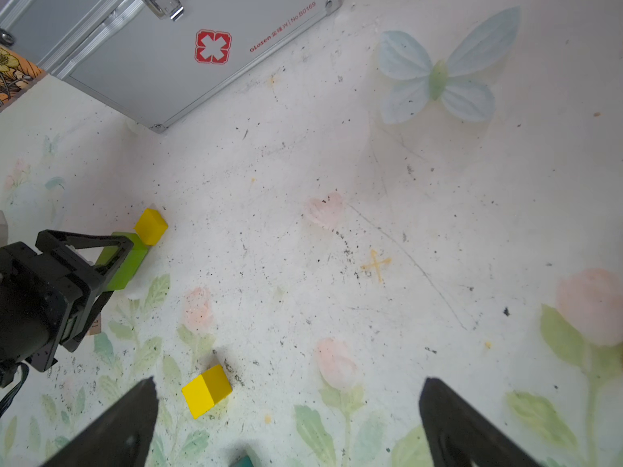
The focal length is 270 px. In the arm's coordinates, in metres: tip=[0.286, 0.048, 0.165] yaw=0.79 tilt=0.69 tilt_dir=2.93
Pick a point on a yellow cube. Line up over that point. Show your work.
Yellow cube: at (209, 389)
Spot straight below the gripper: (358, 318)
Error right in the image ≈ -0.135 m
Error up in the image ≈ -0.066 m
Image right, in the arm's axes = (cos(yaw), sin(yaw)) = (cos(0.79), sin(0.79)) = (0.704, 0.710)
Image up, in the arm's axes = (-sin(yaw), cos(yaw)) = (-0.710, 0.704)
Move = error right · image right + error up · image up = -0.135 · (0.704, 0.710) + (-0.066) · (-0.710, 0.704) = (-0.048, -0.142) m
Target = tip + move = (0.286, 0.048) + (-0.048, -0.142) = (0.238, -0.094) m
Length of the move = √((-0.048)² + (-0.142)²) = 0.150 m
Lined up to begin with (within 0.02 m)? 0.150 ≥ 0.02, so no
